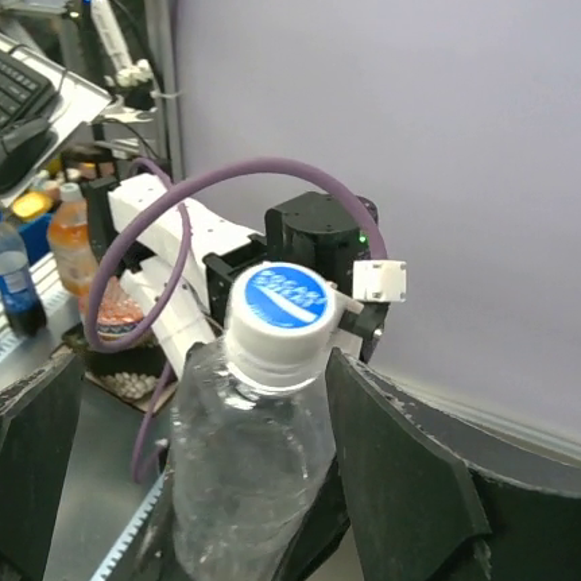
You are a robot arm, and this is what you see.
Can you estimate how wide the cap at (x=282, y=316) actually is? 2.9 cm, roughly.
I'd like the distance from the camera to the cap at (x=282, y=316). Roughly 14.4 cm from the viewpoint.
How far are the bottle at (x=0, y=244) and the cap at (x=282, y=316) from each other? That's roughly 71.3 cm.
In this picture, how far from the camera is the bottle at (x=0, y=244)? 76.8 cm.
